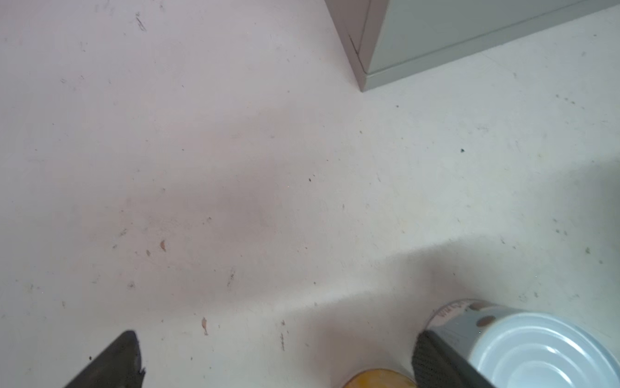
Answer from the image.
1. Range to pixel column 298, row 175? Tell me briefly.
It's roughly 24.4 centimetres from the lens.
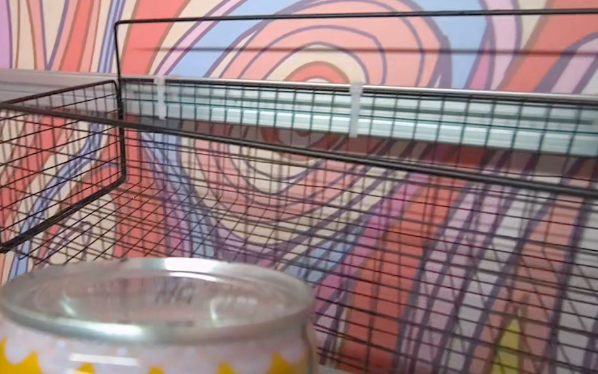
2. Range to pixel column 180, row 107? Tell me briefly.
It's roughly 33.5 centimetres from the lens.
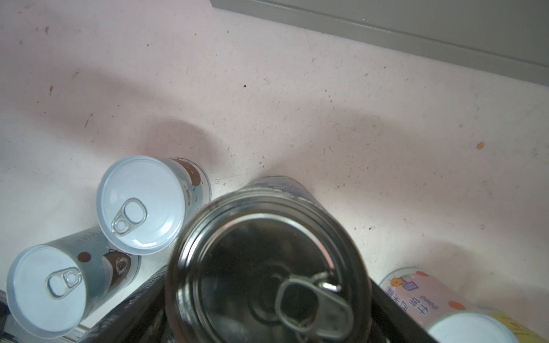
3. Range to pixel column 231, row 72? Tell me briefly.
It's roughly 20.8 centimetres from the lens.
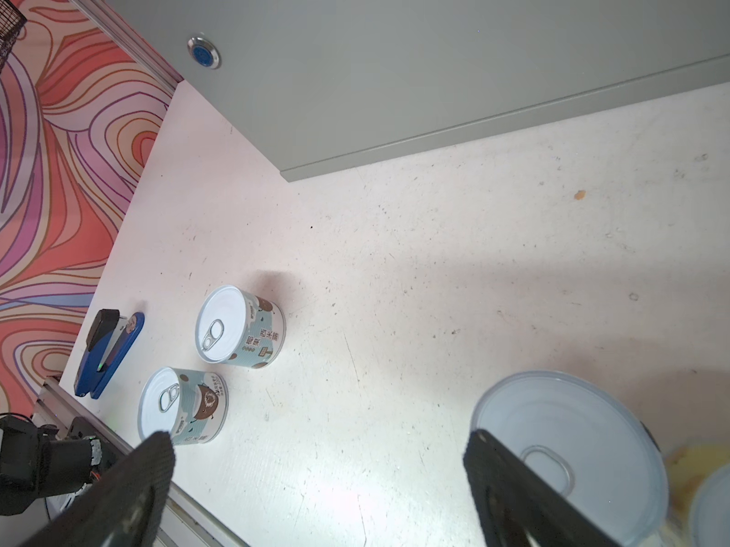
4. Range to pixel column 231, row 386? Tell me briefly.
It's roughly 33.7 centimetres from the lens.
